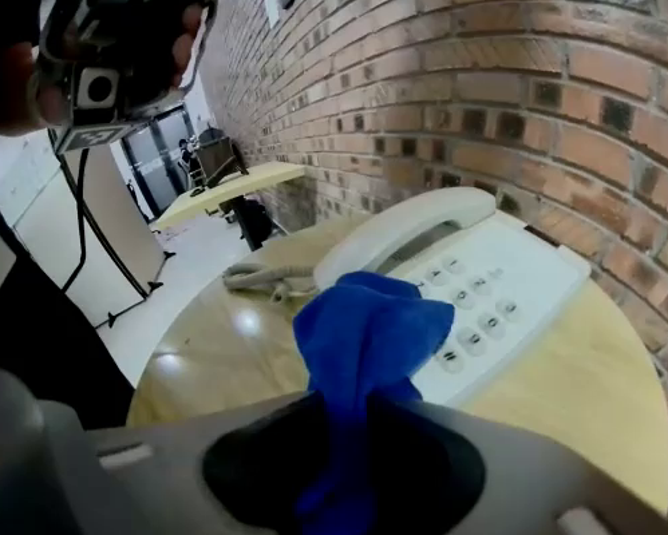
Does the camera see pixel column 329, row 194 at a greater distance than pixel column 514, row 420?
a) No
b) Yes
b) Yes
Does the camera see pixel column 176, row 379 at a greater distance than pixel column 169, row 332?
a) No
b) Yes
a) No
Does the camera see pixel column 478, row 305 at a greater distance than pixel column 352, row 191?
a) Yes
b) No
b) No
